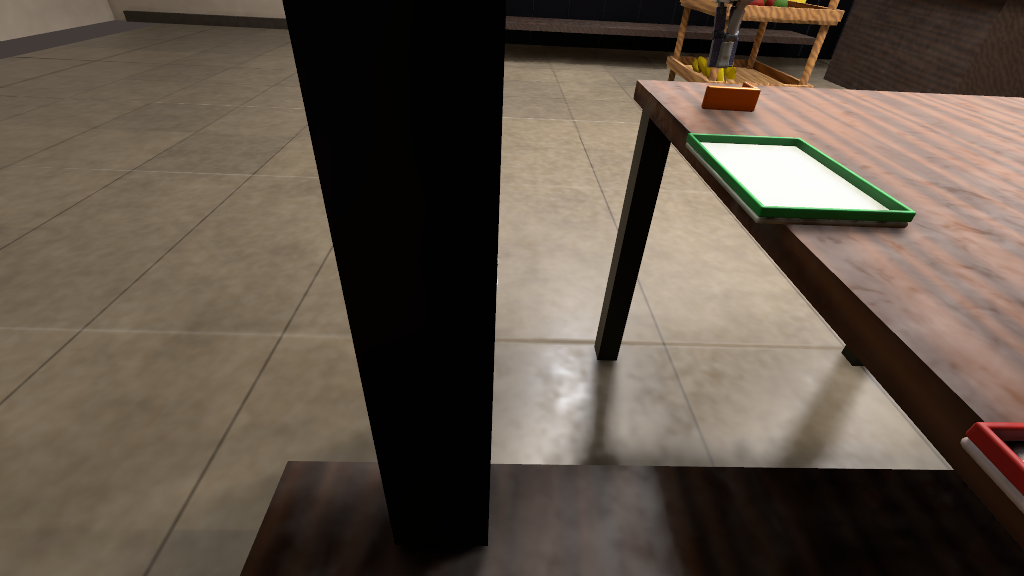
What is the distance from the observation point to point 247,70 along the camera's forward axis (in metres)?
4.21

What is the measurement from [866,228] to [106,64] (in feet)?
18.80

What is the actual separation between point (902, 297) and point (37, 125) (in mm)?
4143

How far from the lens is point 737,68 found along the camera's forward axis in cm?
429.6

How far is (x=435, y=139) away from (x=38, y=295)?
200.6 cm

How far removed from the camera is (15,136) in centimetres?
267.0

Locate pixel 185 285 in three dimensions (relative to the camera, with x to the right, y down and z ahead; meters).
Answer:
(-1.135, -0.009, 1.625)

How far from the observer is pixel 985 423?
25.9 cm

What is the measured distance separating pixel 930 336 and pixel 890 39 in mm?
5517

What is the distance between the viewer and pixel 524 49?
576.5 centimetres

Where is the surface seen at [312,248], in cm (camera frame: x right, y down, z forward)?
(-79.2, -15.7, 185.7)

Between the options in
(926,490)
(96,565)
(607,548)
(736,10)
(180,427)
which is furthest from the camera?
(180,427)

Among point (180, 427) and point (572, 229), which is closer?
point (180, 427)

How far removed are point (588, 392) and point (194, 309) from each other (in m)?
1.29

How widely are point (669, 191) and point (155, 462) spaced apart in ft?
7.71

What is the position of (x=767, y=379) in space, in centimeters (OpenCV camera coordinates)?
(76.0, 27.2, 138.9)

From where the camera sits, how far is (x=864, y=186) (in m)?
0.55

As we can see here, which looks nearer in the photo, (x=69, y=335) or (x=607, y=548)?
(x=607, y=548)

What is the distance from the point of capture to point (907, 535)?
1.766 ft

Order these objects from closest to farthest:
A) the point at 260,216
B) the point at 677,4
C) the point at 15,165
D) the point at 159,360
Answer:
the point at 159,360 → the point at 260,216 → the point at 15,165 → the point at 677,4

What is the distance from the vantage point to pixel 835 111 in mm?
882

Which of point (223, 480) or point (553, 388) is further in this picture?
point (553, 388)

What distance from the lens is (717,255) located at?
6.429 ft
